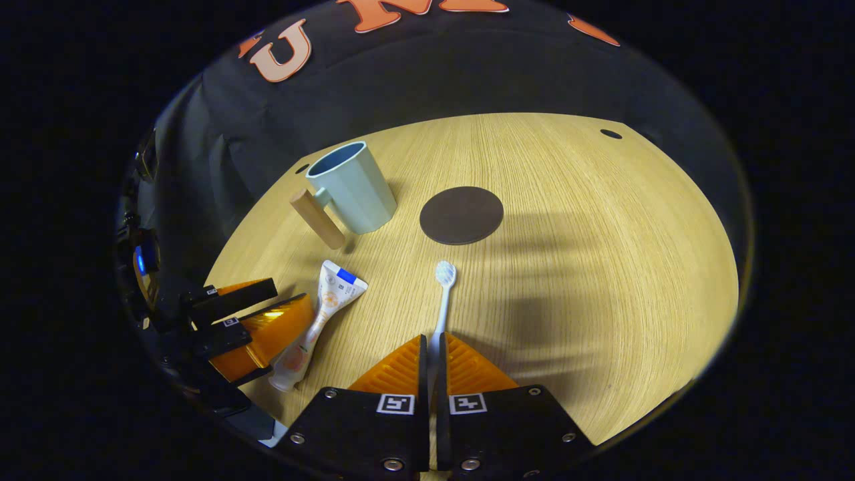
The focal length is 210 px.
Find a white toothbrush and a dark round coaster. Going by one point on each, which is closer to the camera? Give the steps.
White toothbrush: at (446, 271), depth ≈ 16.7 cm
Dark round coaster: at (461, 216), depth ≈ 20.5 cm
Comparison: 16.7 < 20.5
Answer: white toothbrush
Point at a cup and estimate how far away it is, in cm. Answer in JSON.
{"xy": [345, 176], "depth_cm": 17.2}
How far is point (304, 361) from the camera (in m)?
0.132
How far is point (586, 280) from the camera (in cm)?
13.1
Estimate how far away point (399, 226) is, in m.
0.223
